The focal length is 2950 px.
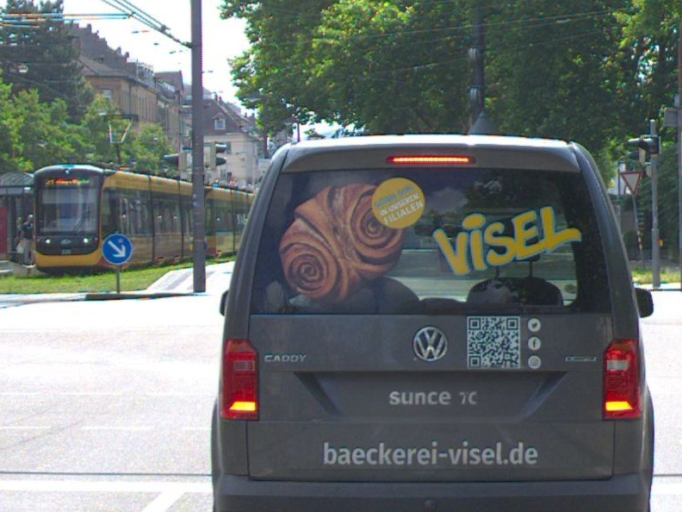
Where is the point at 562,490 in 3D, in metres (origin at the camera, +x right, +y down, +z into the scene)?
(0.83, 0.87, 10.98)

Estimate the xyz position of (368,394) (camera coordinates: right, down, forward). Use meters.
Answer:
(0.10, 0.51, 11.05)

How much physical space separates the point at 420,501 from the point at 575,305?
37.4 inches

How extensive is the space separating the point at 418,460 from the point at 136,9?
52866 millimetres

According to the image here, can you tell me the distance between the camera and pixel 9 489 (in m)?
16.2

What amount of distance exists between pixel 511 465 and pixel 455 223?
3.06ft

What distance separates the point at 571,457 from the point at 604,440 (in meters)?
0.14

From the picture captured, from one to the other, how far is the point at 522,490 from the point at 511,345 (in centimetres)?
54

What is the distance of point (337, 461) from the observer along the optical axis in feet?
36.1

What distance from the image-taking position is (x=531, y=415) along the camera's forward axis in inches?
433

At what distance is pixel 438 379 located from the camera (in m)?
11.0

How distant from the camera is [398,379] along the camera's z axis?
11.0m

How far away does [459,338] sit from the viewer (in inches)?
433

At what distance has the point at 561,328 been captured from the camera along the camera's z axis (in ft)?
36.0

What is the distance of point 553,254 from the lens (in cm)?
1103

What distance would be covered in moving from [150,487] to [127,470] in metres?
1.18

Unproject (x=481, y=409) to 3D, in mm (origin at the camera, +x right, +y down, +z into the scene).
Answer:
(527, 571, 11026)

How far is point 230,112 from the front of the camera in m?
63.7
